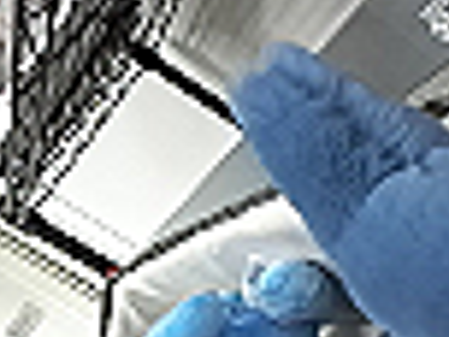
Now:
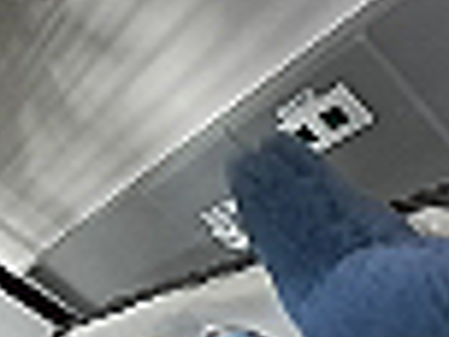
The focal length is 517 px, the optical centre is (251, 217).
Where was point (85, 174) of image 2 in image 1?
[310, 16]
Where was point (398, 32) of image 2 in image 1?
out of view
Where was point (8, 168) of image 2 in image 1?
[246, 28]
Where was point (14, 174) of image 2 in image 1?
[250, 33]
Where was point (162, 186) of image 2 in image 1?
out of view
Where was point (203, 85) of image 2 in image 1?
out of view
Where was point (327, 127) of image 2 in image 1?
out of view
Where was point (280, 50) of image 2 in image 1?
out of view
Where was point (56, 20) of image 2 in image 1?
out of view
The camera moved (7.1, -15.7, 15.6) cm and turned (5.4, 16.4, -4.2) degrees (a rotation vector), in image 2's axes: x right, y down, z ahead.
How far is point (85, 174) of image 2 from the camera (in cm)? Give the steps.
In image 1: (310, 16)
Lens distortion: small
Without the rotation = (310, 16) rotated by (-5.4, -16.4, 4.2) degrees = (174, 69)
Parallax in y = 69 - 174 = -105 px
Pixels from centre = 69 - 217 = -148 px
Depth = (focal length * move down - pixels from centre * move ahead) / parallax = (517 * (-15.7) - (-148) * 15.6) / (-105) = (-8116.9 - (-2308.8)) / (-105) = -5808.1 / (-105) = 55.3 cm
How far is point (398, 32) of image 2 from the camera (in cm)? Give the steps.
In image 1: out of view, so can't triangulate
Depth by eye ≈ 29.7 cm
